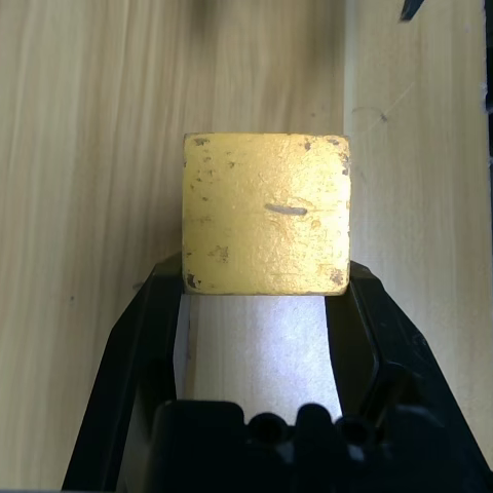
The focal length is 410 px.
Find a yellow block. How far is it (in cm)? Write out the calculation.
Position in the image: (266, 195)
Endpoints: (183, 214), (348, 214)
Size in pixels = 348 − 183 = 165 px
Real size ≈ 4.1 cm
Distance from the camera = focal length × real size / size in pixels = 410 × 4.1 / 165 = 10.2 cm
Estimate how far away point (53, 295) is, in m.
0.226
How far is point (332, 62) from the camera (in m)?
0.251
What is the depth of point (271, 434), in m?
0.063
